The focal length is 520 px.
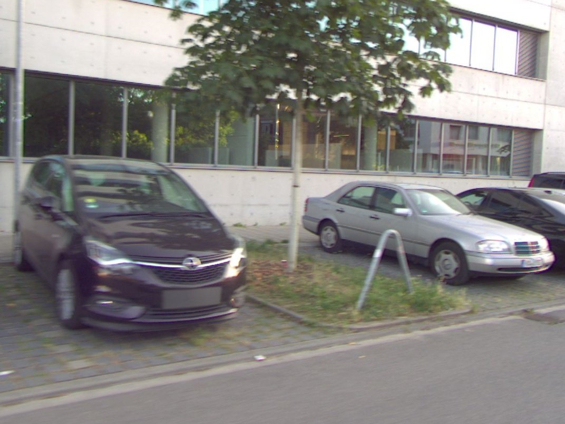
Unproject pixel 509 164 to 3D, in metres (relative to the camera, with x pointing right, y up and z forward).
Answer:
(8.35, 1.74, 20.82)

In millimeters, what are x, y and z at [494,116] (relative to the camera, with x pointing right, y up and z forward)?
(7345, 3256, 19426)

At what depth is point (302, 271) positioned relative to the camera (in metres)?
7.86

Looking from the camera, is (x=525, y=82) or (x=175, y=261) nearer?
(x=175, y=261)

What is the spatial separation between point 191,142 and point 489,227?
89.2ft

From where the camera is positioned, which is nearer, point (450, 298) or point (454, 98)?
point (450, 298)

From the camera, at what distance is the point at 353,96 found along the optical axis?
7.21 meters

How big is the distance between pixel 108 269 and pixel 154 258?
1.39 feet

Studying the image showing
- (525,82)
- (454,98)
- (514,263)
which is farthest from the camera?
(525,82)

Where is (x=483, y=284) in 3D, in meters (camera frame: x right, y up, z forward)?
(2.99, -1.04, 8.47)

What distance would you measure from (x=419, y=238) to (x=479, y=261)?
99 centimetres

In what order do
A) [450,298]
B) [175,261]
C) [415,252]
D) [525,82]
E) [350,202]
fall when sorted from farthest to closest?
[525,82]
[350,202]
[415,252]
[450,298]
[175,261]

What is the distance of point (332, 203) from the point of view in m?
10.4

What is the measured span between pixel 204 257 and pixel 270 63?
284 cm

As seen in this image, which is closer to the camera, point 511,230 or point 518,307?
point 518,307

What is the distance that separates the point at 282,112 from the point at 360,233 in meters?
3.56

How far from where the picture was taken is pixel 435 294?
676cm

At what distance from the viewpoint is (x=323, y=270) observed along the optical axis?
7619 mm

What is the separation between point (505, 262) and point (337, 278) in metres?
2.50

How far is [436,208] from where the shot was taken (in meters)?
9.15

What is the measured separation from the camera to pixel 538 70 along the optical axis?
2096 centimetres

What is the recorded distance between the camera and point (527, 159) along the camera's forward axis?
69.9 ft

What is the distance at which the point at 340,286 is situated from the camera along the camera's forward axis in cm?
701
